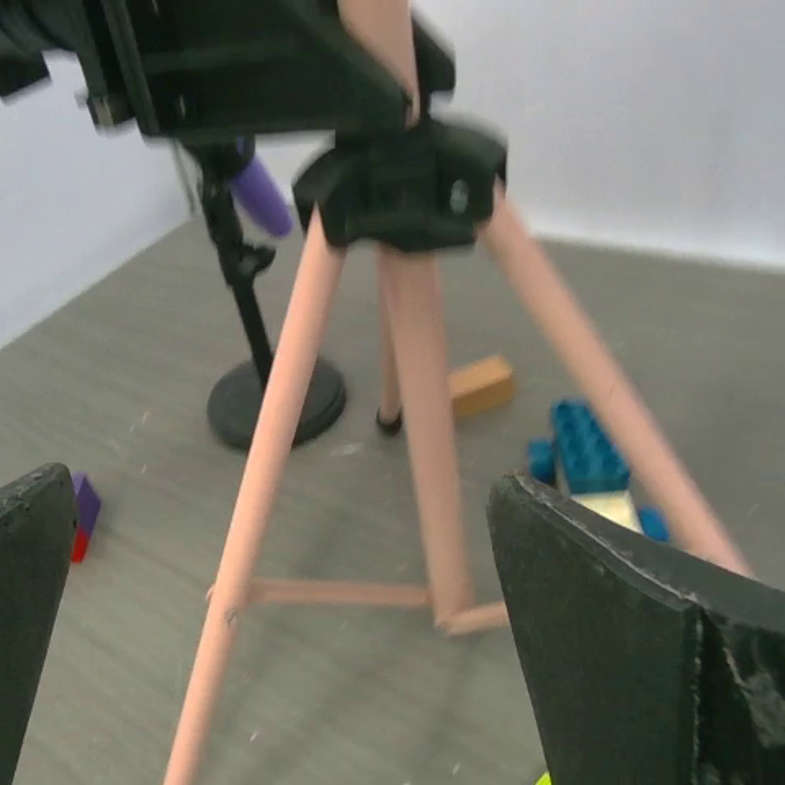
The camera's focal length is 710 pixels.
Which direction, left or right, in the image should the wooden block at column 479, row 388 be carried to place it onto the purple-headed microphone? Left.
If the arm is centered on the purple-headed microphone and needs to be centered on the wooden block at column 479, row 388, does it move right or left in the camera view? Right.
